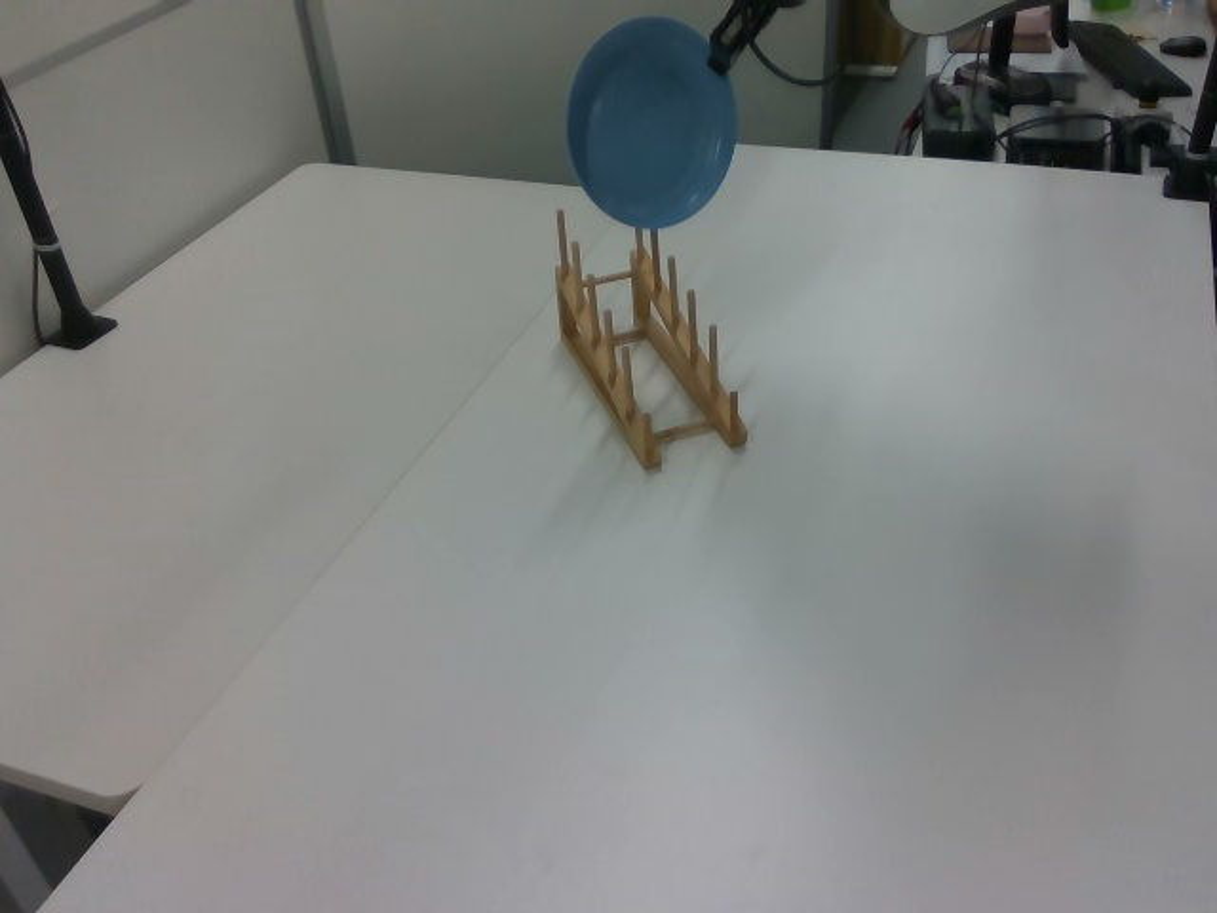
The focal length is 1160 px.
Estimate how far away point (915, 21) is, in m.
0.892
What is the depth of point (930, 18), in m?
0.883
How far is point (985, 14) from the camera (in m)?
0.881
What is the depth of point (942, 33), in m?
0.901
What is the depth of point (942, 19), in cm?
88.4
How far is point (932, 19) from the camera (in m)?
0.885
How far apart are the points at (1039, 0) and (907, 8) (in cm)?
9.5
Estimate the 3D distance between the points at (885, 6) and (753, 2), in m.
0.171
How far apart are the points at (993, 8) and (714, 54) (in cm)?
33.5
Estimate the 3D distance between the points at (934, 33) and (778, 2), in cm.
18.0
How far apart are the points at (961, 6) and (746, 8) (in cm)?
23.7
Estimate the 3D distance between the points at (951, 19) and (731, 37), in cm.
23.5
